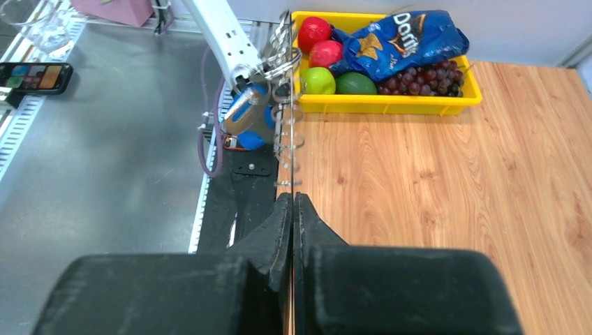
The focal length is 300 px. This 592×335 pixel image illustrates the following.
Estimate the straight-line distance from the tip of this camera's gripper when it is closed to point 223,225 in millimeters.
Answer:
370

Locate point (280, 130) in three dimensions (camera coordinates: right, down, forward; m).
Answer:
(-0.023, -0.066, 0.557)

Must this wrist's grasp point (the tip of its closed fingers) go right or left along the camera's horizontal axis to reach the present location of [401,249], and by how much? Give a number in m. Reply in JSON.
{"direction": "right", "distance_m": 0.019}

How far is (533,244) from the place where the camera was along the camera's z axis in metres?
0.518

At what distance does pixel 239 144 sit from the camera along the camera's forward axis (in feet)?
1.838

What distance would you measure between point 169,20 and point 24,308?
61.4cm

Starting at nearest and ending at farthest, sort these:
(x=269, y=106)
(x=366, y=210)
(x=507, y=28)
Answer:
(x=269, y=106)
(x=366, y=210)
(x=507, y=28)

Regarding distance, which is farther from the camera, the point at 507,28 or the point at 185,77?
the point at 507,28

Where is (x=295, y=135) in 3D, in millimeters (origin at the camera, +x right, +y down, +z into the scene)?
(5, -58, 585)

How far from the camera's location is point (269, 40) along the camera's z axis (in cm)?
70.4

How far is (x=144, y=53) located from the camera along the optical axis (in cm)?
65.6

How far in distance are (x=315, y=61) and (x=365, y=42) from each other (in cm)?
13.0

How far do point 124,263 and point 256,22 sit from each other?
2.576 ft

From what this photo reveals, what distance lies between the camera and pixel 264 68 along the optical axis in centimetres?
45.5

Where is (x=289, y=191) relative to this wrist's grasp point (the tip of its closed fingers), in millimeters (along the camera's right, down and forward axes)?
(0, 27, 376)

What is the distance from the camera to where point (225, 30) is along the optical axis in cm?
43.6

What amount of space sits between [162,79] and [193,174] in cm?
23.7

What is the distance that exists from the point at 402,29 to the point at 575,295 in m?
0.561

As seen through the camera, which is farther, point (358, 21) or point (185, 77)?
point (358, 21)

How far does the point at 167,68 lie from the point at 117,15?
18.4cm

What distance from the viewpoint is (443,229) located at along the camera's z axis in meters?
0.520

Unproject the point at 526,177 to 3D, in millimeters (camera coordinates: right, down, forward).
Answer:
(456, 23, 578)

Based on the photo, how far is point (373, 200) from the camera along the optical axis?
0.536 m

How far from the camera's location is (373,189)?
54.5cm

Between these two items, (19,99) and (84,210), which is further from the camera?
(19,99)

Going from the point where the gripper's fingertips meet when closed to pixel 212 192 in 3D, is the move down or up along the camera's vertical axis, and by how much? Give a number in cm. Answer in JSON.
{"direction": "down", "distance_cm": 2.9}

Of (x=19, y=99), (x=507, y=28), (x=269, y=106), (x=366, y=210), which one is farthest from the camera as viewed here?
(x=507, y=28)
